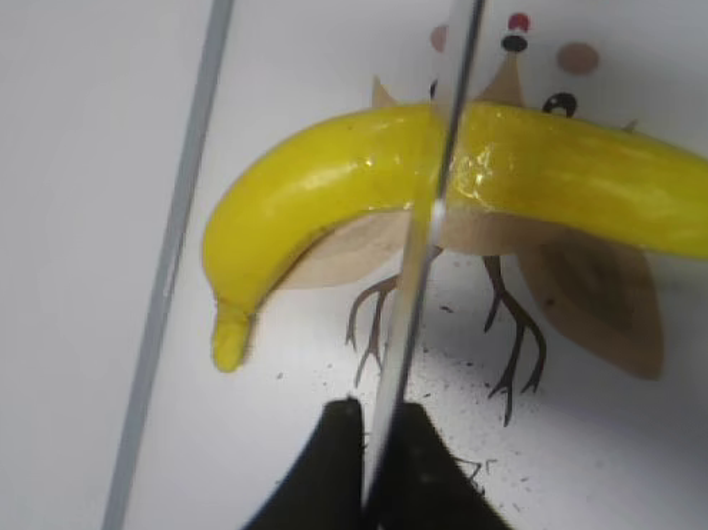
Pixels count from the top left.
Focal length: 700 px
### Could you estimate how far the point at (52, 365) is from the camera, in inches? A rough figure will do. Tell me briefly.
The point at (52, 365) sits 11 in from the camera.

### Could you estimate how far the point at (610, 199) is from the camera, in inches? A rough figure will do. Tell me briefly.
The point at (610, 199) sits 8 in from the camera.

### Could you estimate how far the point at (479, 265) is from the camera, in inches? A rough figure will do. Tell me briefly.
The point at (479, 265) sits 9 in from the camera.

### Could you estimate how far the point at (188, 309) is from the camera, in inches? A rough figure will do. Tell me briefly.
The point at (188, 309) sits 10 in from the camera.

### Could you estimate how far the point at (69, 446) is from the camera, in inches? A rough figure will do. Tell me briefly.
The point at (69, 446) sits 11 in from the camera.

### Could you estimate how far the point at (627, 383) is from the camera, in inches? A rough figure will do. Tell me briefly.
The point at (627, 383) sits 9 in from the camera.

